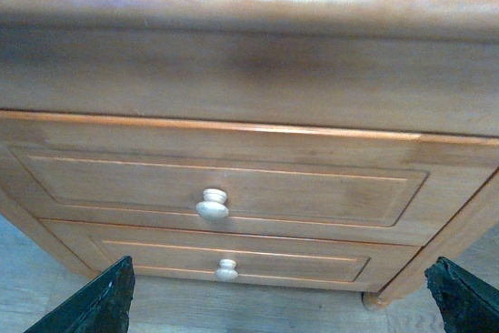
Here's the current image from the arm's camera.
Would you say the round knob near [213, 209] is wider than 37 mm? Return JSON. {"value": false}
